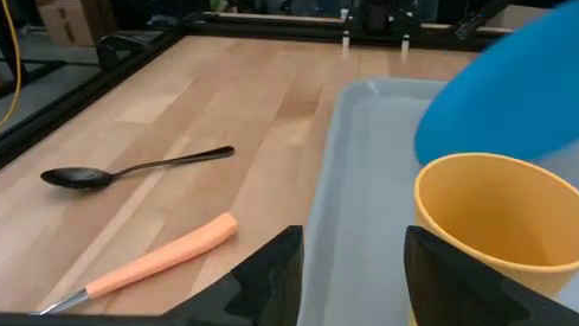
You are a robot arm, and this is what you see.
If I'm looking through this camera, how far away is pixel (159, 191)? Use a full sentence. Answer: The camera sees pixel (159, 191) at a depth of 0.354 meters.
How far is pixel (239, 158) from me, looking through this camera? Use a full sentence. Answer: In camera coordinates, pixel (239, 158) has a depth of 0.398 meters.
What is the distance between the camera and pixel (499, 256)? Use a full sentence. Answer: In camera coordinates, pixel (499, 256) has a depth of 0.208 meters.
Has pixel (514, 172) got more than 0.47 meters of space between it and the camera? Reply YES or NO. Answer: NO
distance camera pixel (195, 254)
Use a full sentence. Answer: Measured from the camera, pixel (195, 254) is 0.283 meters away.
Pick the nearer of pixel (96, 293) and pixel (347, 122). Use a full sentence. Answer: Of pixel (347, 122) and pixel (96, 293), the one nearer the lens is pixel (96, 293).
